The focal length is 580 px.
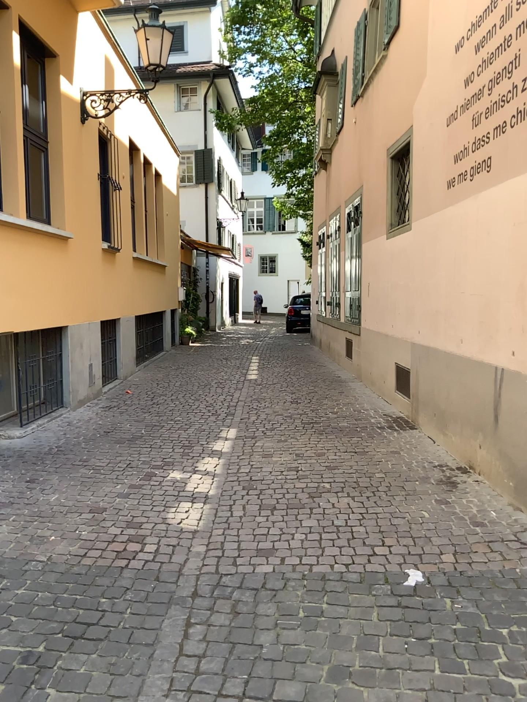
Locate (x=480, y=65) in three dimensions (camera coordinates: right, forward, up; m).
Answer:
(1.61, 4.36, 2.11)

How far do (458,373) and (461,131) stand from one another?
1.95 m

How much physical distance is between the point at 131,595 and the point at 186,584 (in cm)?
28

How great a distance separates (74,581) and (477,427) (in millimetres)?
3104

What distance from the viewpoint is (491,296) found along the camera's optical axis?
4312mm

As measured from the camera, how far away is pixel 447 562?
3.17m

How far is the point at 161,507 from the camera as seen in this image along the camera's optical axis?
4.05 meters

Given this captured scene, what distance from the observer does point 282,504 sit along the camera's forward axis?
4.10m

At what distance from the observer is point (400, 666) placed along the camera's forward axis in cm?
233

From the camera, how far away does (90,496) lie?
4.20m

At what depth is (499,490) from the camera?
419 centimetres

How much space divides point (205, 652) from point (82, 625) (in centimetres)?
60

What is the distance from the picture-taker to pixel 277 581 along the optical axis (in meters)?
3.04

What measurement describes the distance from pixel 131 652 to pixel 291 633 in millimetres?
684

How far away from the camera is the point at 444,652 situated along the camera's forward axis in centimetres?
241

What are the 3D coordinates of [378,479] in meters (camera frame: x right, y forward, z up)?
(0.88, 4.53, -1.01)

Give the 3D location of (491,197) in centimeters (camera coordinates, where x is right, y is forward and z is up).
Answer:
(166, 428, 111)
